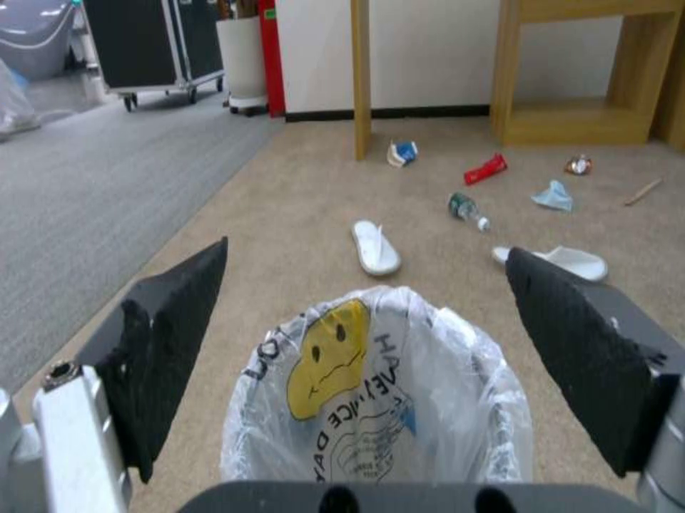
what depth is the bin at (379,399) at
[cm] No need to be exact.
It's about 42 centimetres away.
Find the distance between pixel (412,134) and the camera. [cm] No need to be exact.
Roughly 182 centimetres from the viewpoint.
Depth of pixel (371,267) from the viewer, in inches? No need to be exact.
It's 36 inches away.
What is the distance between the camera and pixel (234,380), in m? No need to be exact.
0.71 metres, roughly.
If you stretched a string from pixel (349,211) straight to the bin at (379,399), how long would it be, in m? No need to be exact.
They're about 0.84 metres apart.
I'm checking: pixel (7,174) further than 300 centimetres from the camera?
no
